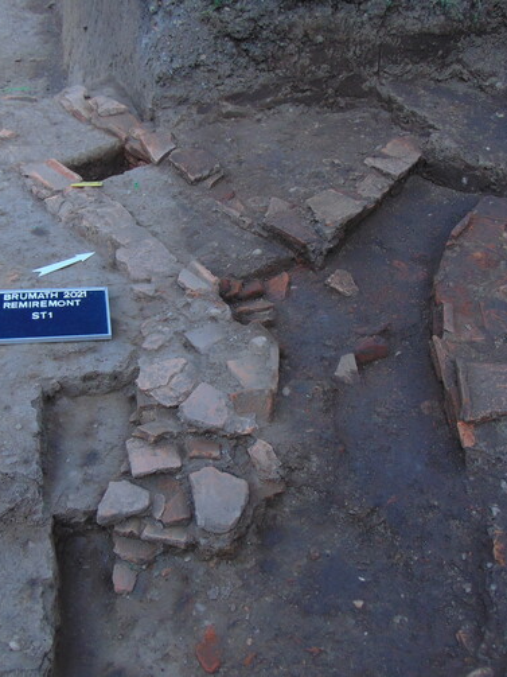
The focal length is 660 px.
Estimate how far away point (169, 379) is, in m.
2.676
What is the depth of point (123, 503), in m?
2.381
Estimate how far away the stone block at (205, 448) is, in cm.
251.6
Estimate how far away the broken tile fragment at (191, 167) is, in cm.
382.6
